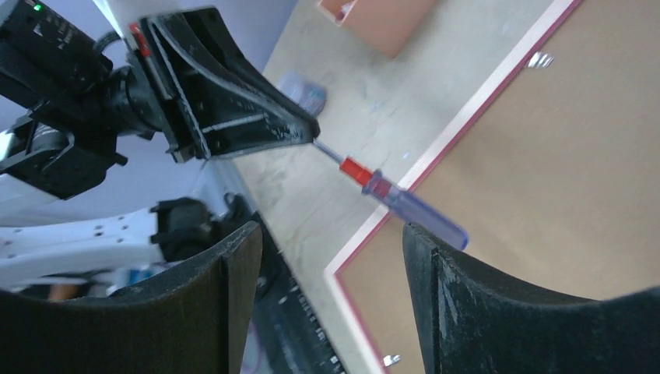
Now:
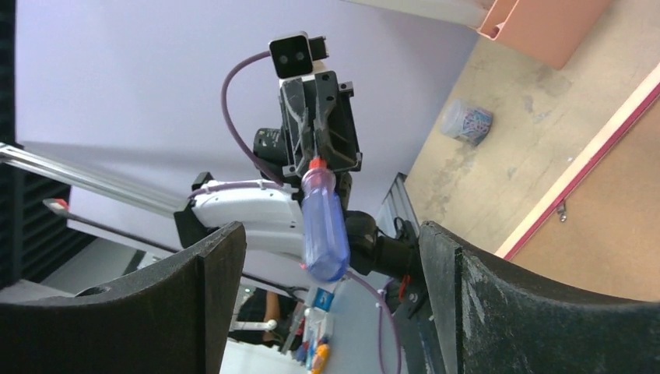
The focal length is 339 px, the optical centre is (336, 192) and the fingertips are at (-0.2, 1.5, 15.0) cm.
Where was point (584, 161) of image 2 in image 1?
[426, 164]
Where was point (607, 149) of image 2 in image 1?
[442, 155]
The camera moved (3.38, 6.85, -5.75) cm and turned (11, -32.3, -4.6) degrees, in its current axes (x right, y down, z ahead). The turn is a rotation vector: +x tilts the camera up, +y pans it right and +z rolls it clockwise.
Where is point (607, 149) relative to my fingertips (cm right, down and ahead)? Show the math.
Match in image 1: (442, 155)
Lens distortion: small
Without the rotation = (442, 155) rotated by (-11, 32.3, 4.6) degrees = (737, 244)
Disparity in x = 737 - 607 = 130 px
Pixels from centre = 737 - 336 = 401 px
Depth = (focal length · move right - pixels from centre · move ahead) / disparity = (339 · 3.38 - 401 · (-5.75)) / 130 = (1145.82 - (-2305.75)) / 130 = 3451.57 / 130 = 26.6 cm
Right of the camera ≈ 21.6 cm
Down from the camera ≈ -3.5 cm
From the fingertips = (right, down, depth) - fingertips = (21.6, -3.5, 26.6) - (-0.2, 1.5, 15.0) = (21.8, -5.0, 11.6) cm
Is that point where the fingertips would close? no
